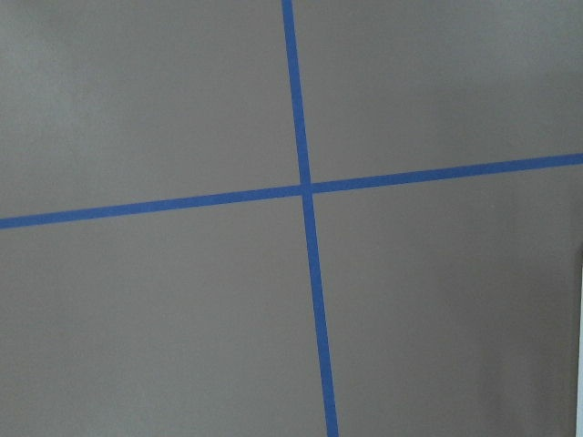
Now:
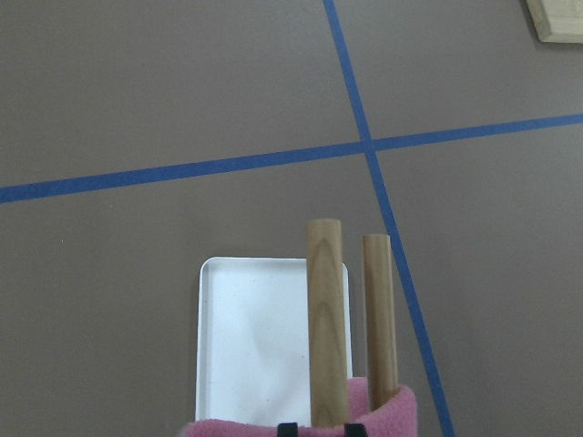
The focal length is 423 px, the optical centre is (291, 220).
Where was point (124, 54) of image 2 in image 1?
[536, 67]
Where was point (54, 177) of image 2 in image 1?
[487, 161]
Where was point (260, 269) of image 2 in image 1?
out of view
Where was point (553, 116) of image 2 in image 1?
out of view
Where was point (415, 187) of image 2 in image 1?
out of view
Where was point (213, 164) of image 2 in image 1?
out of view
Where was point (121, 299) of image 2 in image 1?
[529, 250]
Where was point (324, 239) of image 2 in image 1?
out of view
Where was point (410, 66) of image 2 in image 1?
out of view
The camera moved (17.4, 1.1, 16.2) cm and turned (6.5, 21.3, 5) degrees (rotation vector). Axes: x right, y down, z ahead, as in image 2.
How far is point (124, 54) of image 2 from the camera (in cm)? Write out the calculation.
Match in image 1: (536, 67)
Lens distortion: small
With the camera's turn undone = (536, 67) rotated by (-6.5, -21.3, -5) degrees = (342, 123)
Disparity in x = 342 − 124 = 218 px
Pixels from centre = 342 − 291 = 51 px
Depth = (focal length × move right − pixels from centre × move ahead) ÷ disparity = (423 × 17.4 − 51 × 16.2) ÷ 218 = (7360.2 − 826.2) ÷ 218 = 6534 ÷ 218 = 30.0 cm
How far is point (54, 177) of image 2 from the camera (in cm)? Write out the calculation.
Match in image 1: (487, 161)
Lens distortion: small
With the camera's turn undone = (487, 161) rotated by (-6.5, -21.3, -5) degrees = (313, 204)
Disparity in x = 313 − 54 = 259 px
Pixels from centre = 313 − 291 = 22 px
Depth = (focal length × move right − pixels from centre × move ahead) ÷ disparity = (423 × 17.4 − 22 × 16.2) ÷ 259 = (7360.2 − 356.4) ÷ 259 = 7003.8 ÷ 259 = 27.0 cm
